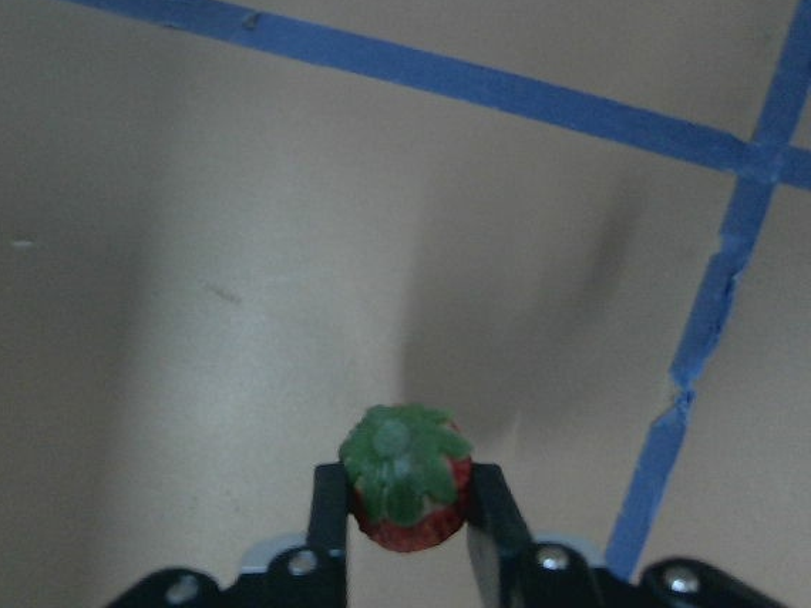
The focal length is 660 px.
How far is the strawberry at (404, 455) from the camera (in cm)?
14.6
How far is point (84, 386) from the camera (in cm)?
19.3
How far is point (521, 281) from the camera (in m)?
0.180
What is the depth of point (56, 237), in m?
0.187
